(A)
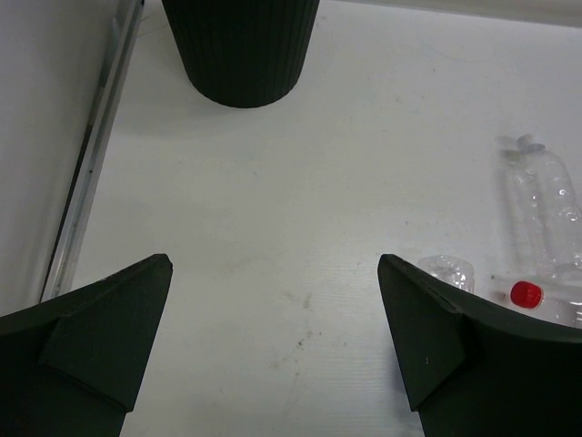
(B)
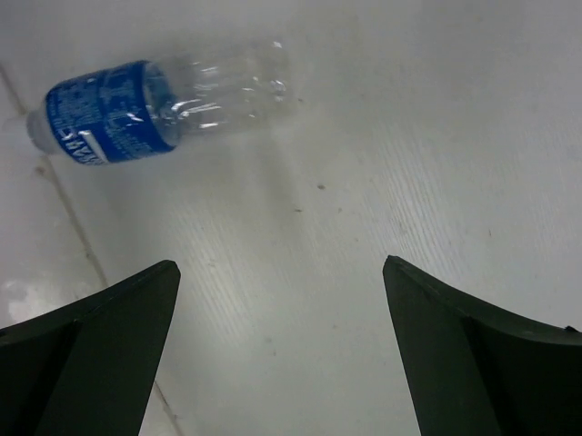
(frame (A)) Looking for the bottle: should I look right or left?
right

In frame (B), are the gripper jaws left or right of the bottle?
right

